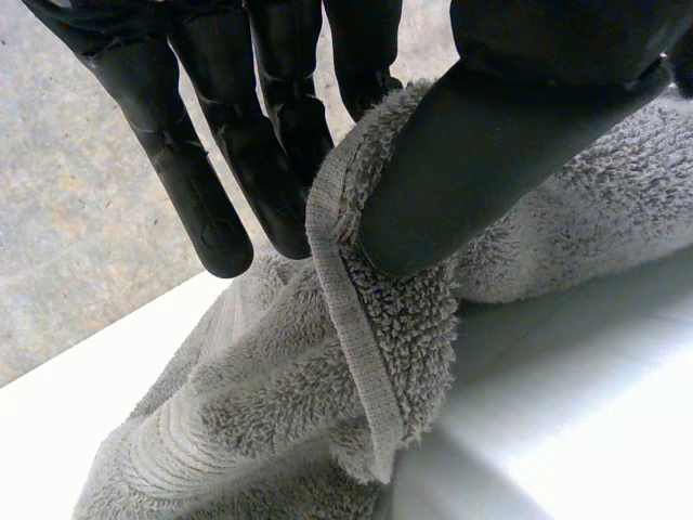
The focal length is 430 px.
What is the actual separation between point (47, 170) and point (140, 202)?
118 millimetres

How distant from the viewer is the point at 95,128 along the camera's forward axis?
22.67 inches

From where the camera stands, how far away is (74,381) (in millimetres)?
477

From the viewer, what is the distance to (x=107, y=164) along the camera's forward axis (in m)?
0.588

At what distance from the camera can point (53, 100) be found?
551 mm

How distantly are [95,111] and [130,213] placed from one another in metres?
0.144

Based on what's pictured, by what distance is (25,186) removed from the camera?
1.813ft

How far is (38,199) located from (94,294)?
14.5 centimetres

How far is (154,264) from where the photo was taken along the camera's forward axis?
633 millimetres

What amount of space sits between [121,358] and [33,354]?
20.8 cm

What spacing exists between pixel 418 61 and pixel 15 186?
65.8 cm

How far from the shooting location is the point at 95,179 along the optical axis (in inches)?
23.04

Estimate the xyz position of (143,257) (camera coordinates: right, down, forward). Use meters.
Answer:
(-0.302, -0.009, 0.626)

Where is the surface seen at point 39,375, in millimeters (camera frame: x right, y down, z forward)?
(-401, 146, 549)

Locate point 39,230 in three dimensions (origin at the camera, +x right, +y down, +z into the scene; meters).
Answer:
(-0.415, -0.045, 0.567)

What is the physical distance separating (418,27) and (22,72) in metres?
0.610

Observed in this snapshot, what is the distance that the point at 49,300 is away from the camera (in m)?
0.584

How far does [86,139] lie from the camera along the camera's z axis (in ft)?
1.880
